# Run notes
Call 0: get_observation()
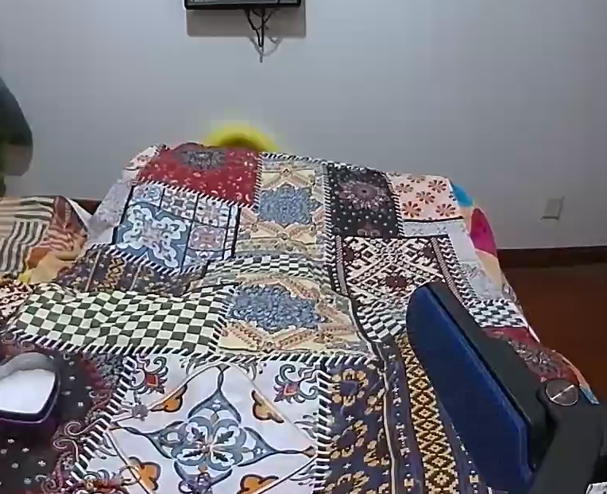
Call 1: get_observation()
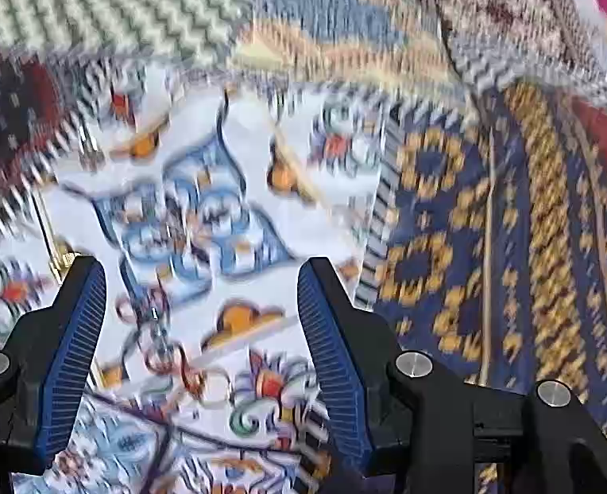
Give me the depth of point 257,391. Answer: About 8.7 inches
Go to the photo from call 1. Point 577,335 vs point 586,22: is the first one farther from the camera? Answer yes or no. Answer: No
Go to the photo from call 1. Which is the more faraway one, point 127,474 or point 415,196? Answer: Point 415,196
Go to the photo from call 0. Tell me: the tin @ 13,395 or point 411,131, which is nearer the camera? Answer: The tin @ 13,395
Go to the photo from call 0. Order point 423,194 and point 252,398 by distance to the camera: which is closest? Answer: Point 252,398
